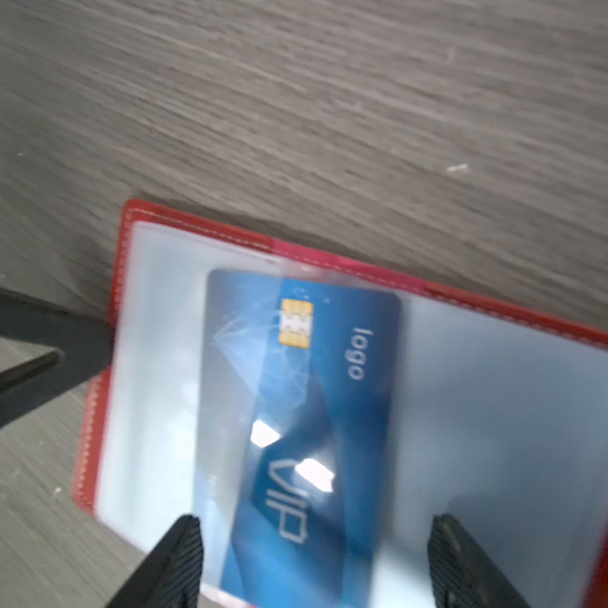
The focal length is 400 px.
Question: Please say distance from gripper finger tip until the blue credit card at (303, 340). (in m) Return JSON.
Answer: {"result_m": 0.043}

